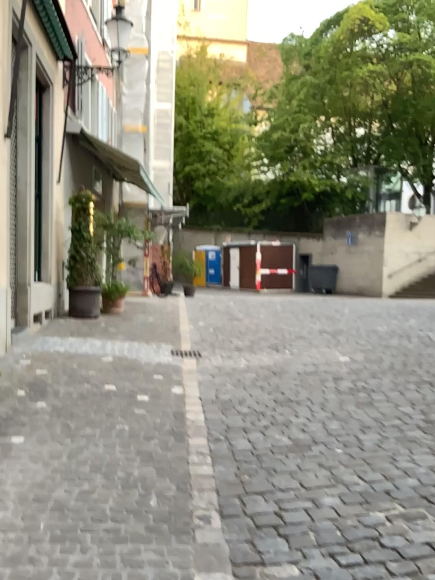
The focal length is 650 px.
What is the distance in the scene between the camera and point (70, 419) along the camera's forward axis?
478 cm

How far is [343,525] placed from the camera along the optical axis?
126 inches

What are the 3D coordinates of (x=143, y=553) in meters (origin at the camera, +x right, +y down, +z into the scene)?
(-0.33, 1.17, 2.86)

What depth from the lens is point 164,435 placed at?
458cm

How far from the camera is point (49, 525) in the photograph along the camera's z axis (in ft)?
10.1

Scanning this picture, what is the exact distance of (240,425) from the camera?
491 cm

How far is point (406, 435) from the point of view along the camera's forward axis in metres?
4.67

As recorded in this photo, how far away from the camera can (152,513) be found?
328 centimetres

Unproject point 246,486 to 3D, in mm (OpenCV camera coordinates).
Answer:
(167, 1142, 3736)

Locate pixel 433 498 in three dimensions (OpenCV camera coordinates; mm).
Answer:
(1186, 1142, 3507)

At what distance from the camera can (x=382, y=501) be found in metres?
3.49

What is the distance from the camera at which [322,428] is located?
486cm

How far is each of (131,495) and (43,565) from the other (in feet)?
2.76
